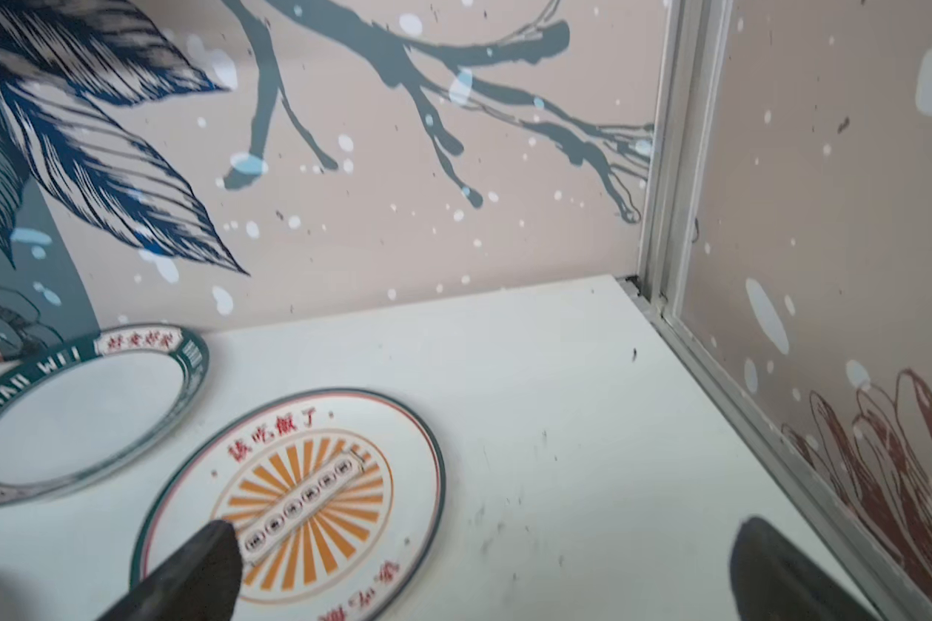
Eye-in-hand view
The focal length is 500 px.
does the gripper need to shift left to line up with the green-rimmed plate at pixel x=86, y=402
Yep
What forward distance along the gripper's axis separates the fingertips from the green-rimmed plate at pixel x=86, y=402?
About 25.1 cm
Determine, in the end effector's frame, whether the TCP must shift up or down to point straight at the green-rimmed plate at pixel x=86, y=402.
Down
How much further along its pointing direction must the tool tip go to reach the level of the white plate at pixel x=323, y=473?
About 18.5 cm
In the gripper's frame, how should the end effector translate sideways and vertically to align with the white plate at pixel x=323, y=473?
Left 11.0 cm and down 19.3 cm
